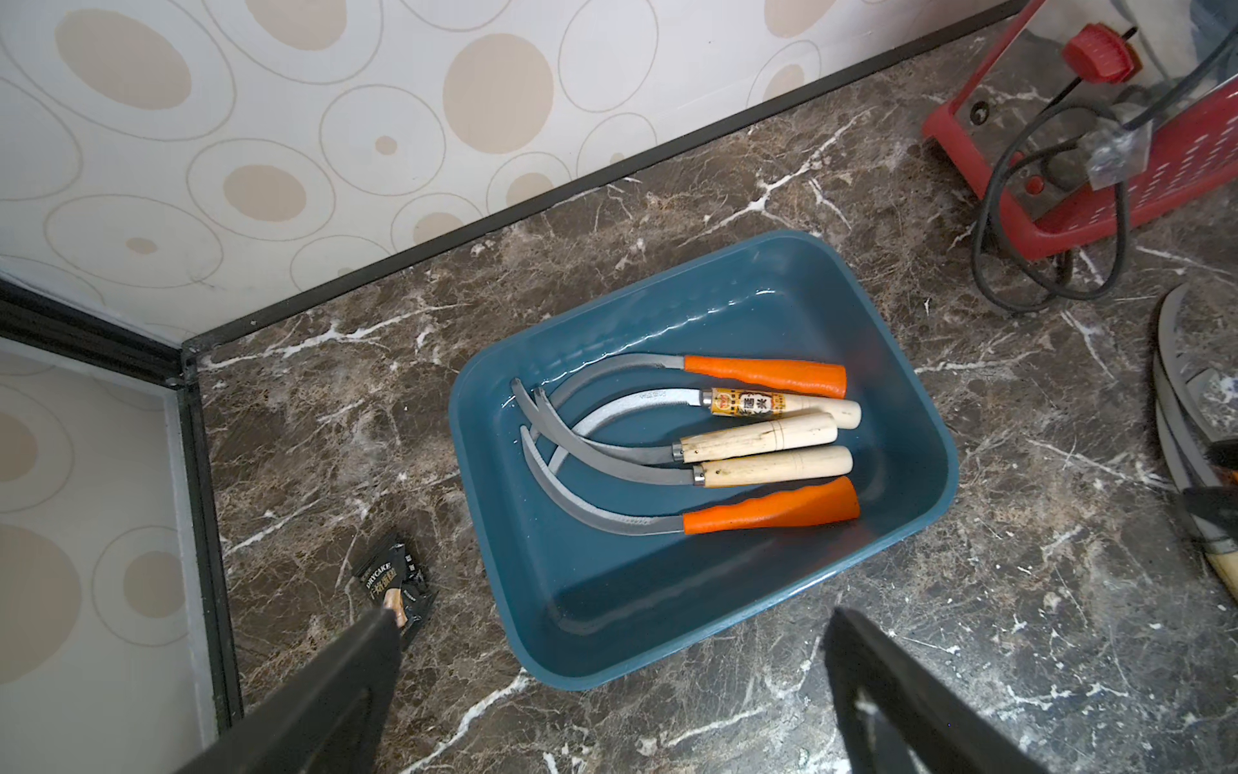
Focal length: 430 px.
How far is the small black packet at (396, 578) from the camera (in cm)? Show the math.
True size ≈ 7.3 cm
Edge pixels: (372, 547), (426, 616)
Apparent size = √((426 − 372)² + (616 − 547)²) = 88 px
Depth = focal length × true size / apparent size = 430 × 7.3 / 88 = 35.7 cm
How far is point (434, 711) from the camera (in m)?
0.35
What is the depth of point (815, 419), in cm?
35.7
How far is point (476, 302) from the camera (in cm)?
45.1
